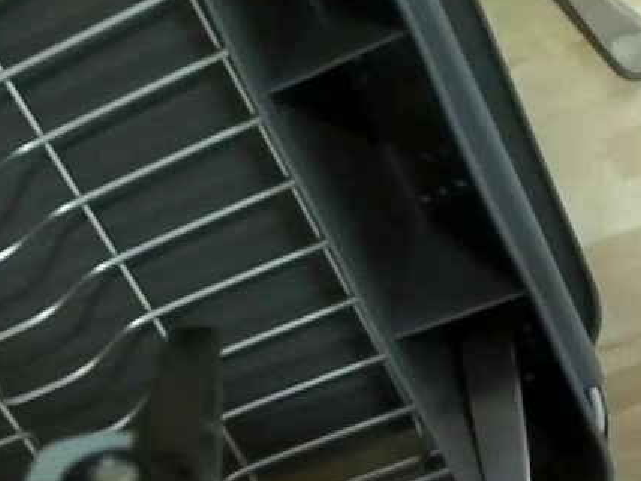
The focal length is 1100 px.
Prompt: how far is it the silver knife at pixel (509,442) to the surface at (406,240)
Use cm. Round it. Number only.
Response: 9

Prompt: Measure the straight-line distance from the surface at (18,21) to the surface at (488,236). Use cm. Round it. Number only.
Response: 20

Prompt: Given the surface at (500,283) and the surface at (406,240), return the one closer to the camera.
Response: surface at (500,283)

